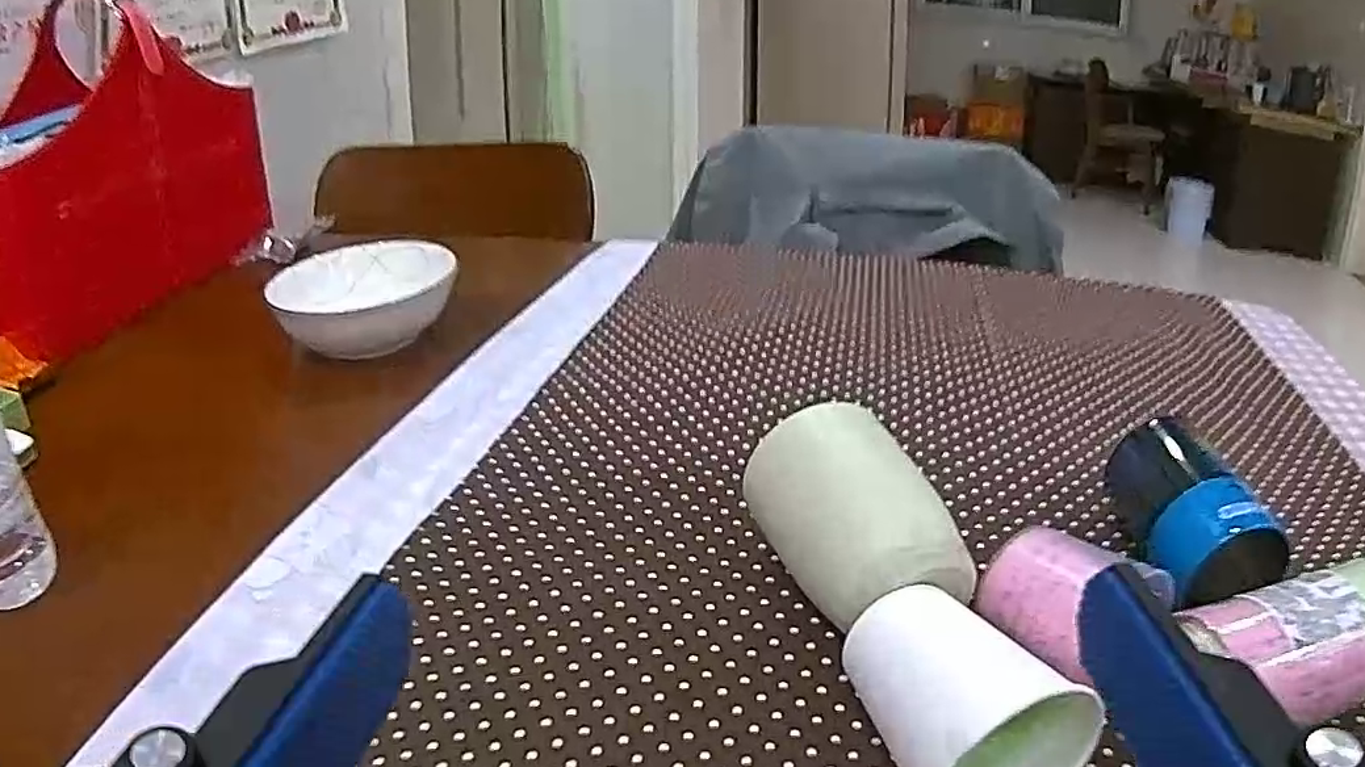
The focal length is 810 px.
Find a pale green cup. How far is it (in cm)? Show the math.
Pixel: (855, 515)
Opposite edges: (787, 570), (924, 476)
Apparent span = √((924 − 787)² + (570 − 476)²) = 166 px
Actual span ≈ 7.3 cm
Depth = focal length × actual span ÷ apparent span = 810 × 7.3 ÷ 166 = 35.6 cm
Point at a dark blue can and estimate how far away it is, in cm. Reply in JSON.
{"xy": [1197, 508], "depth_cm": 33.2}
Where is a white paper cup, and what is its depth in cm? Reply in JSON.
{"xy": [980, 719], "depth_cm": 22.5}
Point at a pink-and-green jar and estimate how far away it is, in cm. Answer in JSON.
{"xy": [1309, 640], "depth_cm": 23.8}
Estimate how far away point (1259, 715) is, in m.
0.073
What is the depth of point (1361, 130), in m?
3.060
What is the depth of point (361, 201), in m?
1.039
